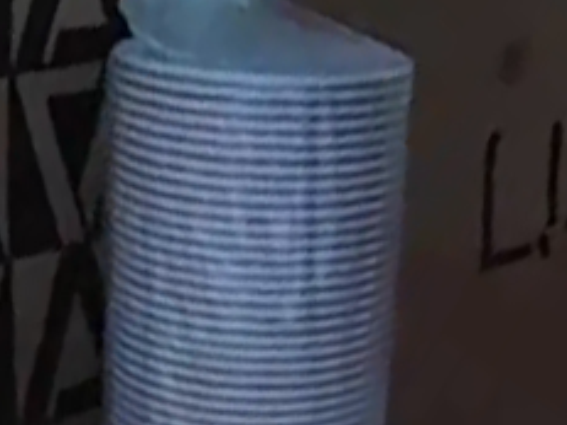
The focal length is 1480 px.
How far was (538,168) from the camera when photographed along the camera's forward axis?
1200 mm

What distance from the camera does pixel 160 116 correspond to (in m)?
0.796

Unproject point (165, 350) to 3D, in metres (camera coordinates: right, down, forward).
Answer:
(-0.066, 0.077, 0.822)

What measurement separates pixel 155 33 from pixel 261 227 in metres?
0.117

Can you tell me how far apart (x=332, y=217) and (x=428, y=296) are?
61.4cm

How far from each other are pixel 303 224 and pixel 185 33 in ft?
0.387

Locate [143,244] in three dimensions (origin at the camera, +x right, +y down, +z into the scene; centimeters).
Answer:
(-7.7, 1.7, 81.0)

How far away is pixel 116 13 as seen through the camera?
0.799m

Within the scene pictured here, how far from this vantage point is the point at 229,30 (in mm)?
760

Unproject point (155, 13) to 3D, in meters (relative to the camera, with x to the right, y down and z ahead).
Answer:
(-0.067, -0.104, 0.779)

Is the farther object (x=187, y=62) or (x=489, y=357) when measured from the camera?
(x=489, y=357)

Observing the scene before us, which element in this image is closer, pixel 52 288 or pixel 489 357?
pixel 52 288

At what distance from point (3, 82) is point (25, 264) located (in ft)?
0.373

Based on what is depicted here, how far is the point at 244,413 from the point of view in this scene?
83.7 centimetres

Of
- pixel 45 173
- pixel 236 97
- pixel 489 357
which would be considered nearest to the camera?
pixel 236 97

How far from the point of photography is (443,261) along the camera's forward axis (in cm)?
135.2

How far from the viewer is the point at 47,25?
82.1 centimetres

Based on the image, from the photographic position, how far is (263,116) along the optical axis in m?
0.779

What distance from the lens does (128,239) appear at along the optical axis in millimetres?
813

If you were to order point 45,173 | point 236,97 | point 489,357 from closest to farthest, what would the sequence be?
point 236,97
point 45,173
point 489,357

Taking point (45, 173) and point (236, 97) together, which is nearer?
point (236, 97)

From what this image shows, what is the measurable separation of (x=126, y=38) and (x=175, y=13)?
3.8 cm

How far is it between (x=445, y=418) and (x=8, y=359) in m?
0.681
